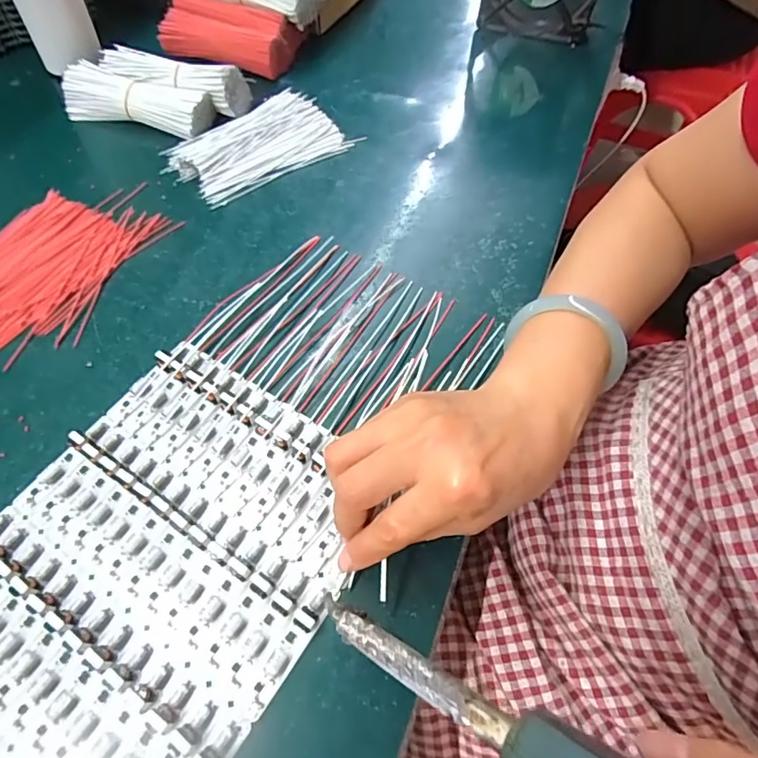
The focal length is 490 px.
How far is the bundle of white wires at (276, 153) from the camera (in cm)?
47.0
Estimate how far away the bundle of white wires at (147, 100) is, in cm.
49.9
